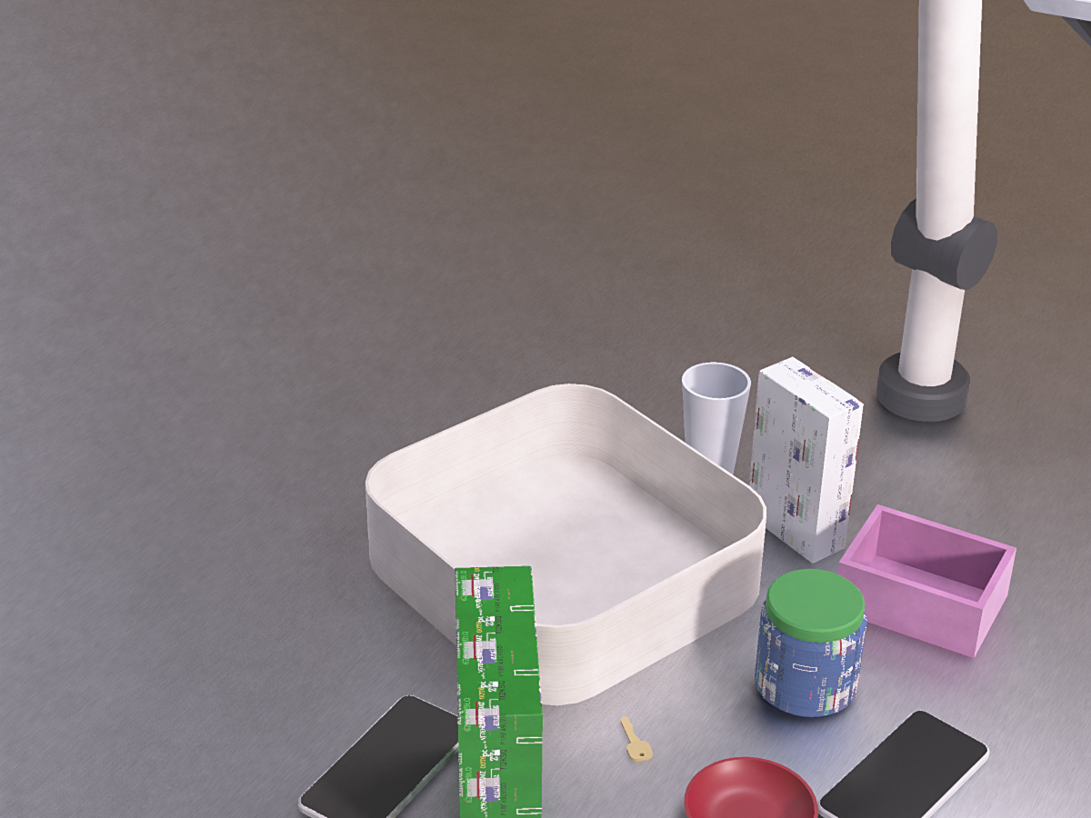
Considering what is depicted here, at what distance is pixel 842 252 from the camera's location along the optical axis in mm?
2272

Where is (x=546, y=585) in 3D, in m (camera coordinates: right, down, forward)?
(0.001, 0.165, 1.737)

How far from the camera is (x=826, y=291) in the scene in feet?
7.198

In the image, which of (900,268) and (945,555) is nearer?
(945,555)

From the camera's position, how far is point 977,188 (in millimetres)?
2413

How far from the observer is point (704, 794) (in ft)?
4.954

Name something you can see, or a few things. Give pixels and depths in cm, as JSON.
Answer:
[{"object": "jar", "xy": [810, 643], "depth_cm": 155.2}, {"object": "cup", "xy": [715, 410], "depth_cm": 181.1}]

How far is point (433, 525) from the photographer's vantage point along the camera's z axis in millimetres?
1811

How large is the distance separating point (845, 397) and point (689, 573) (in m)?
0.227

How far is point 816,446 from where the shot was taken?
1.706m

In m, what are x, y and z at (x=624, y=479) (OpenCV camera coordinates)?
(0.079, 0.071, 1.877)

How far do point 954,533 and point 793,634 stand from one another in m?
0.251

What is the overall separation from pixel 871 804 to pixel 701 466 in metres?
0.392

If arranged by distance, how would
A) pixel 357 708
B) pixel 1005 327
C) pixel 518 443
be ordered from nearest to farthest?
pixel 357 708 → pixel 518 443 → pixel 1005 327

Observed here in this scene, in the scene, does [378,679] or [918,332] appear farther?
[918,332]

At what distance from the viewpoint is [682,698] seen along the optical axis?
63.69 inches

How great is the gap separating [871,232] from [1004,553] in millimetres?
702

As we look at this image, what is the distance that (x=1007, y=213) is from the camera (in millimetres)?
2359
